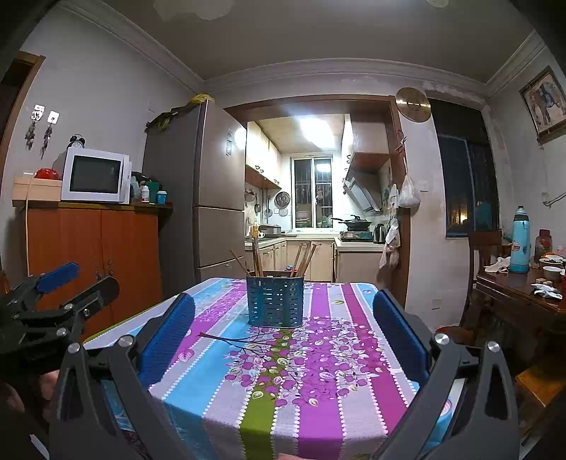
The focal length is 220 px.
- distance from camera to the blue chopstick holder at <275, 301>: 0.521 meters
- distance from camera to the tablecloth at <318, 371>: 0.338 meters
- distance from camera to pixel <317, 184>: 3.901 meters
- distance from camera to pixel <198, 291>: 0.801 meters
